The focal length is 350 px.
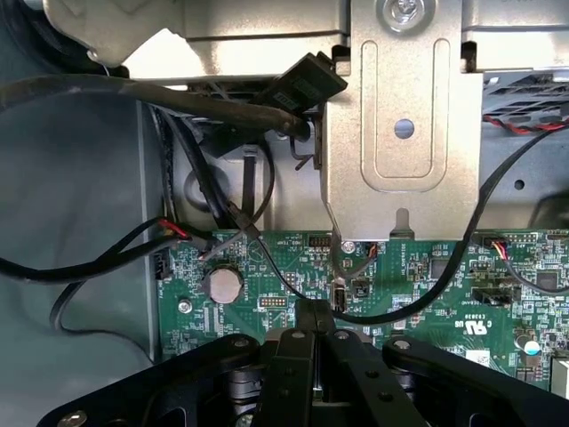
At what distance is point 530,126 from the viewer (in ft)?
0.649

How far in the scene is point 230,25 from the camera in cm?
11.1

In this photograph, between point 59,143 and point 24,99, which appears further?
point 59,143

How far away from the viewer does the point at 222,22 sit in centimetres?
11.1

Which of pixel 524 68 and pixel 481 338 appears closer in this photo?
pixel 524 68

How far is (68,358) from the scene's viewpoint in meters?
0.131

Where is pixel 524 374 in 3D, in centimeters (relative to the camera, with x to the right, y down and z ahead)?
(13.7, 8.9, 19.8)

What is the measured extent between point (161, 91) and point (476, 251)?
7.01 inches

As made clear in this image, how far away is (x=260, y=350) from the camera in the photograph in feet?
0.357

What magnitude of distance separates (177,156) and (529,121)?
0.678ft

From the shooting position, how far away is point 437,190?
4.36 inches

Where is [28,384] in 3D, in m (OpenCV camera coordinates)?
(-0.083, 0.054, 0.112)

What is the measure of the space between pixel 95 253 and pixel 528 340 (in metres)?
0.229

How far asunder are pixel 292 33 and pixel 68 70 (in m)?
0.079

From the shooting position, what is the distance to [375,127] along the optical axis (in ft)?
0.362

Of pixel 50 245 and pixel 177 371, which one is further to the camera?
pixel 50 245

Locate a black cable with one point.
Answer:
[179, 101]

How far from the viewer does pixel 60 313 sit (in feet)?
0.385
